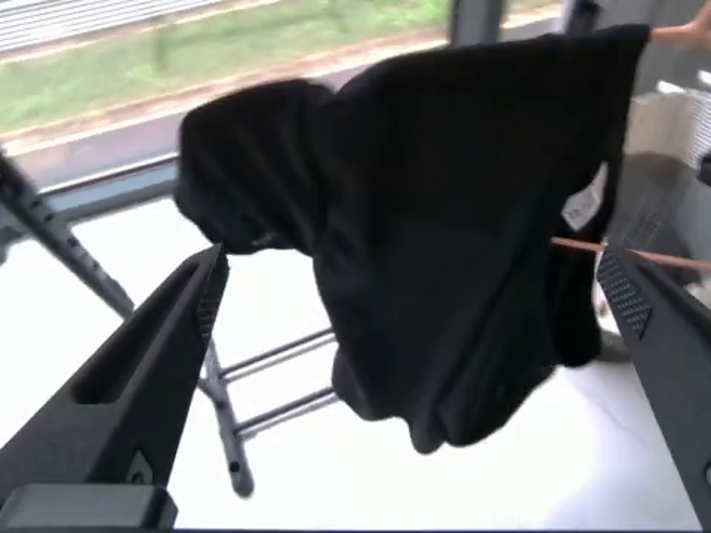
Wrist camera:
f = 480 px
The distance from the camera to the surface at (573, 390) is 42.6 inches.
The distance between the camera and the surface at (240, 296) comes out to 49.5 inches.
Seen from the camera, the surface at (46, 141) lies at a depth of 51.4 inches.
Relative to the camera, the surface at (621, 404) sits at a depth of 41.6 inches.
